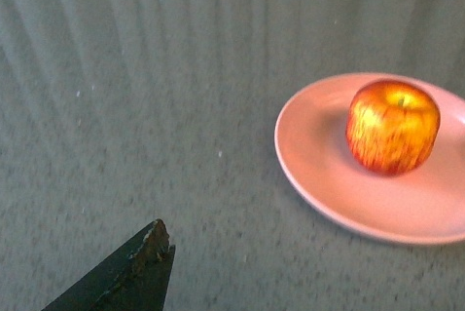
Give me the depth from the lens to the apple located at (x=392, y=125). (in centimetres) 27.2cm.
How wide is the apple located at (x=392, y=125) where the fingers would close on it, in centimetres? 6.5cm.
